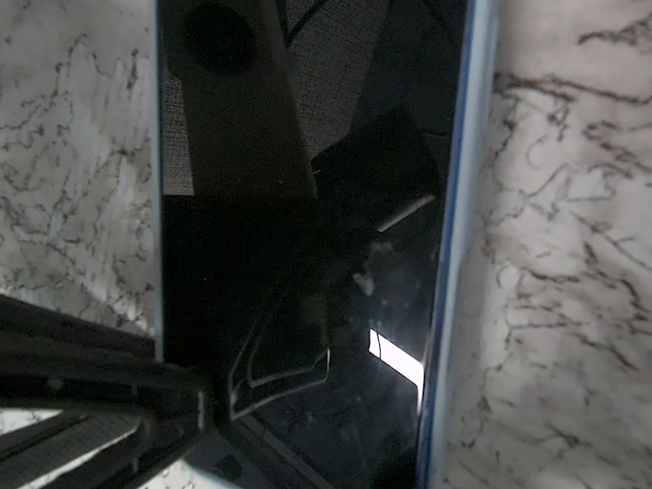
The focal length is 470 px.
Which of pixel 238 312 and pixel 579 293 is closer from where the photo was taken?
pixel 579 293

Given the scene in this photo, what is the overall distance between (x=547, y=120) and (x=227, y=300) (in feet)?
0.266

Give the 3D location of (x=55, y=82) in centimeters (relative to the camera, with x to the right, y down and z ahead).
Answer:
(-7.3, -4.1, 14.4)

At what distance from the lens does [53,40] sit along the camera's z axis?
142 mm

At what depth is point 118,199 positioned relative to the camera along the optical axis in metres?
0.138

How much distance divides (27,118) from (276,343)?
0.330 feet

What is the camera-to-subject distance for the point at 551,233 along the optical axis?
3.21 inches

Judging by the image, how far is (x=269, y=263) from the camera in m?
0.111

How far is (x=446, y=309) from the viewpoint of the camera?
0.303 ft

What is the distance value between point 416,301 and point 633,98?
5.3 centimetres

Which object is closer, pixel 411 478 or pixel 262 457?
pixel 411 478

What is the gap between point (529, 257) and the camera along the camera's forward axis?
0.084 m

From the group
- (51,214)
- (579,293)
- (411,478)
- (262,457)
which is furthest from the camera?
(51,214)

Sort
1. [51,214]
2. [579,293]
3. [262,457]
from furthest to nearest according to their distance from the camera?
[51,214] > [262,457] > [579,293]

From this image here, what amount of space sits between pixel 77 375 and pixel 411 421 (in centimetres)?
6.8

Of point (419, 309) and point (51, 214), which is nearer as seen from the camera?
point (419, 309)

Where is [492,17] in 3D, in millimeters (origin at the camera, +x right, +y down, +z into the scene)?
(30, -38, 81)

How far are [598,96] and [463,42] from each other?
26mm

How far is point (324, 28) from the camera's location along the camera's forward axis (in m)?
0.096

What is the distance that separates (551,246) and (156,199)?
3.60 inches

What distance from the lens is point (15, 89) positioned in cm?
15.3

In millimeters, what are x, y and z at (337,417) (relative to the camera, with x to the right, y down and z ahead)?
(3, 38, 110)

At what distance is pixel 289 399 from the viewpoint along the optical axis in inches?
4.53
